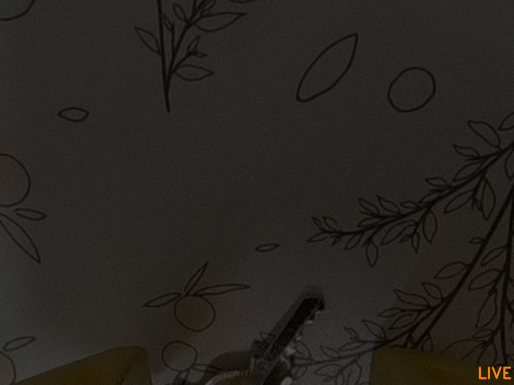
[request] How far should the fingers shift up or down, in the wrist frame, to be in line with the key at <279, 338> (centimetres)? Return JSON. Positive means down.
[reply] {"down_cm": -0.7}
